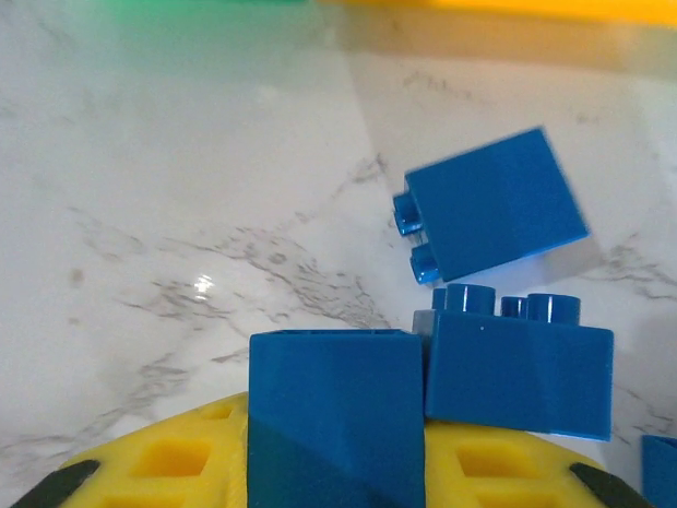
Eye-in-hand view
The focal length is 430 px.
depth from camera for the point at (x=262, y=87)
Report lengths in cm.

16.2 cm

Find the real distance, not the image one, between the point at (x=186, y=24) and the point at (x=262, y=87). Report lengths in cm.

4.5 cm

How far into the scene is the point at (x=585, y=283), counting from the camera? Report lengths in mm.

135 mm

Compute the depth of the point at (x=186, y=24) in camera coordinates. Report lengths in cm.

17.2 cm

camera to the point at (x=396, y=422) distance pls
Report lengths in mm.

70 mm

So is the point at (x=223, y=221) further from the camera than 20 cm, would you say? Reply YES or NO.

NO

